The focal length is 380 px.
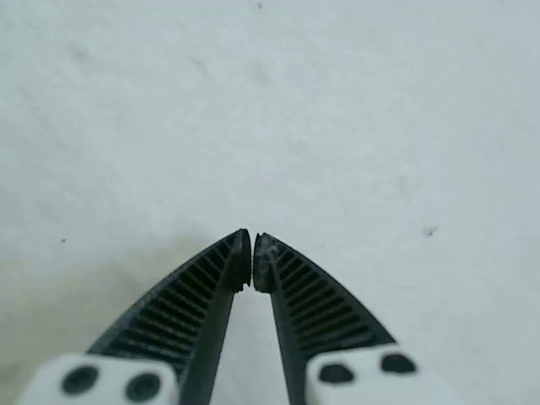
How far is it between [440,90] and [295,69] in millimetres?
70

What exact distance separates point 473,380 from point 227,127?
0.156m

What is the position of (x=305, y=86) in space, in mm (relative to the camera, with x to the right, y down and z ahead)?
(17, -47, 164)

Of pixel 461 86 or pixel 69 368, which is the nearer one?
pixel 69 368

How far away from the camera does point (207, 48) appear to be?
0.156 m

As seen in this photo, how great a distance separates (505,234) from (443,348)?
6.2 cm

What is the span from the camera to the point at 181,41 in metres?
0.154

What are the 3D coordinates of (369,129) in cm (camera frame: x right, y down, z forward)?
(4.6, -3.0, 17.0)

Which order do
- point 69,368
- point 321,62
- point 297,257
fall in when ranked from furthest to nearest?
point 321,62, point 297,257, point 69,368

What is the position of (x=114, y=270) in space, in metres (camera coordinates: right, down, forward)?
(-0.057, 0.028, 0.146)

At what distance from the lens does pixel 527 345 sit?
18.1cm

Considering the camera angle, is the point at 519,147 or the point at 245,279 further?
the point at 519,147

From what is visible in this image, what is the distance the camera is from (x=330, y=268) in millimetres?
164

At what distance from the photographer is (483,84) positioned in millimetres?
186

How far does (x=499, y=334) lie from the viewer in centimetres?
17.7

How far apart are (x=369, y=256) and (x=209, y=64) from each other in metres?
0.105

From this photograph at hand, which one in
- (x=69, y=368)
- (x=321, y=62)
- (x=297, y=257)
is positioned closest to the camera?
(x=69, y=368)

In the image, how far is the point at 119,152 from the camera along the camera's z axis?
0.146 m

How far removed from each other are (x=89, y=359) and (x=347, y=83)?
0.142 metres

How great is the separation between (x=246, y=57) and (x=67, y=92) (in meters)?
0.070

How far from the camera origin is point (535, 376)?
0.180 meters

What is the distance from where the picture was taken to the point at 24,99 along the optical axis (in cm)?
14.1

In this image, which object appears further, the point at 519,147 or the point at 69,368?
the point at 519,147
